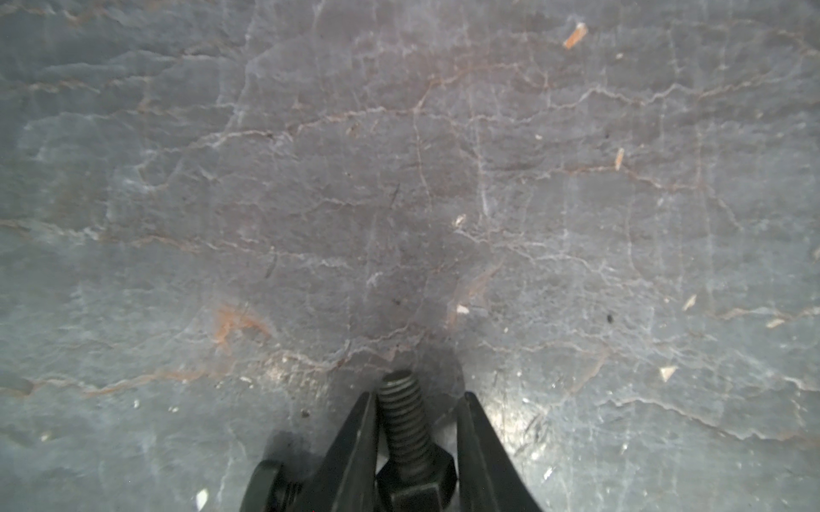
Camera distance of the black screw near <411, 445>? around 8.3 centimeters
